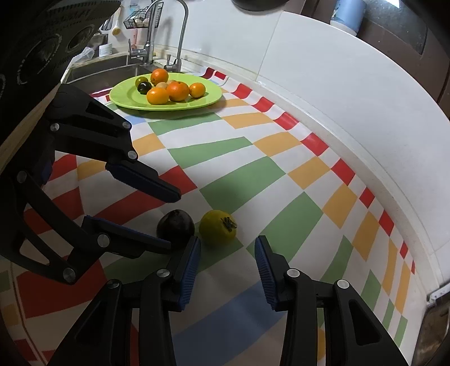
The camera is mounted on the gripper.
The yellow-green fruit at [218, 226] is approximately 29 millimeters in width.
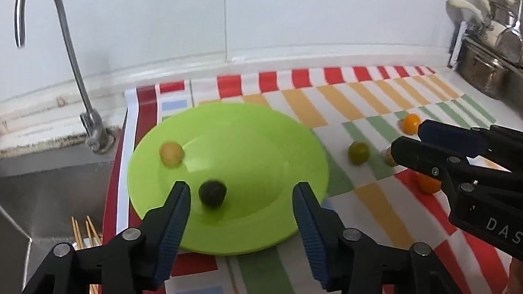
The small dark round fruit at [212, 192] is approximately 26 millimeters in width.
